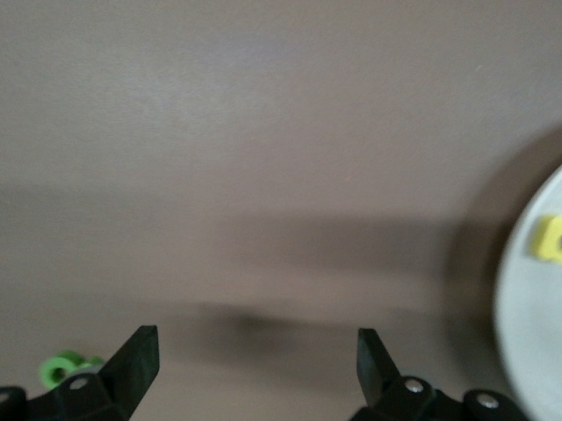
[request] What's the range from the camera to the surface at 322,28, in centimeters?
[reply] 17.8cm
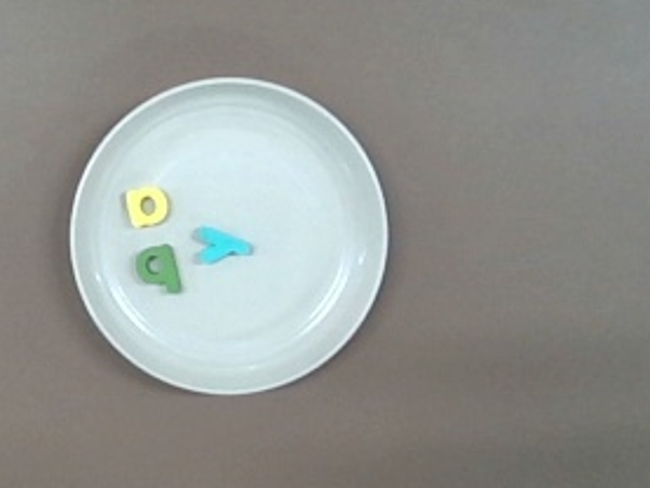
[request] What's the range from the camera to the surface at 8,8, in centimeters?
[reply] 55.3cm
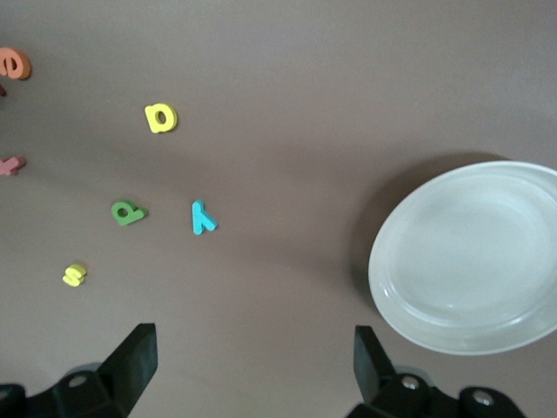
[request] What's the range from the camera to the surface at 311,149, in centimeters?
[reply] 30.3cm
